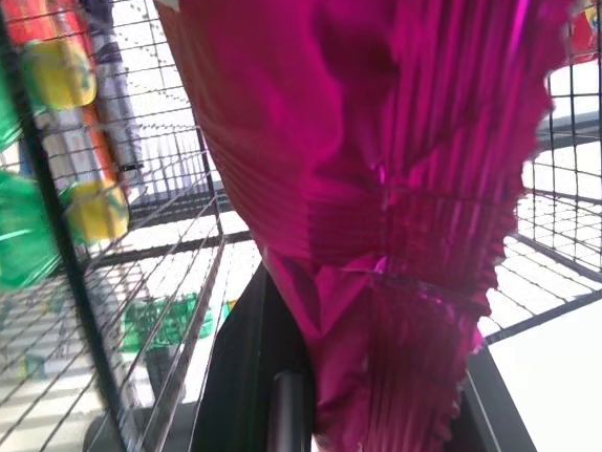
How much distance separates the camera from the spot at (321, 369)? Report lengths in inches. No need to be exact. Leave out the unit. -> 3
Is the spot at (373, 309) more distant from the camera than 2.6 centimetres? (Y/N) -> Y.
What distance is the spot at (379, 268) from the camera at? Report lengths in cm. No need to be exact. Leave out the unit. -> 6
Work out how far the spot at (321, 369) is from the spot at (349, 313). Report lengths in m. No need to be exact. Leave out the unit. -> 0.01
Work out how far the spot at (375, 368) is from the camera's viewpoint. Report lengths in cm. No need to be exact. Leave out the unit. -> 7
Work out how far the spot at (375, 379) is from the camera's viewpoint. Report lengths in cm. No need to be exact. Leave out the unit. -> 7
